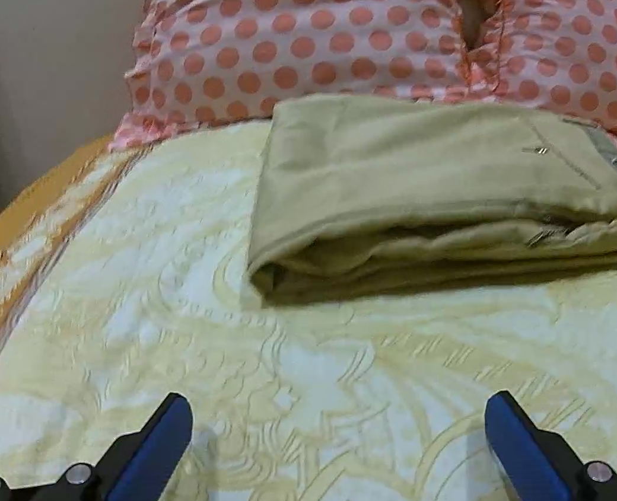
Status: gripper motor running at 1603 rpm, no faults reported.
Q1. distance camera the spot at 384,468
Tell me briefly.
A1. Looks like 10 centimeters.

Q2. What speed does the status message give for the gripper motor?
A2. 1603 rpm

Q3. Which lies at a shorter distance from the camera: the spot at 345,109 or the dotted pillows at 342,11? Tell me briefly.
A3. Closer: the spot at 345,109

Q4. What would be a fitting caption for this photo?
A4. Folded khaki clothing on a patterned bed

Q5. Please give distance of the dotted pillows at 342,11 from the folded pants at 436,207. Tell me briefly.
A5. Straight line: 35 centimeters.

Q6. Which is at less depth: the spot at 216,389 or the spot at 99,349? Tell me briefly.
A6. Looks like the spot at 216,389.

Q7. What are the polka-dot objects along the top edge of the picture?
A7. Pillows

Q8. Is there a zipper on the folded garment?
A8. Yes, the garment has a zipper.

